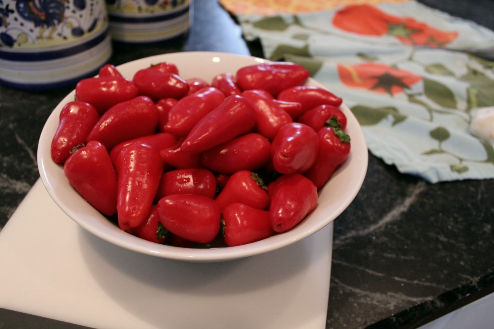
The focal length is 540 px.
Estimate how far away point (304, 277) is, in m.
0.478
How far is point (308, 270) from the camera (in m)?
0.484
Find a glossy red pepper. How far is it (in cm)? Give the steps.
Position in the image: (137, 183)
Endpoints: (130, 228), (143, 144)
Size in pixels = sqrt((143 - 130)^2 + (228 - 144)^2) = 85 px
True size ≈ 7.0 cm
Distance from the camera = focal length * true size / size in pixels = 540 * 7.0 / 85 = 44.5 cm
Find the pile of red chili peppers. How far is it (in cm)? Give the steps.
Position in the image: (201, 151)
Endpoints: (50, 151), (349, 148)
Size in pixels = sqrt((349 - 50)^2 + (151 - 148)^2) = 299 px
True size ≈ 26.3 cm
Distance from the camera = focal length * true size / size in pixels = 540 * 26.3 / 299 = 47.5 cm
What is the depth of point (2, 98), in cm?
67.8
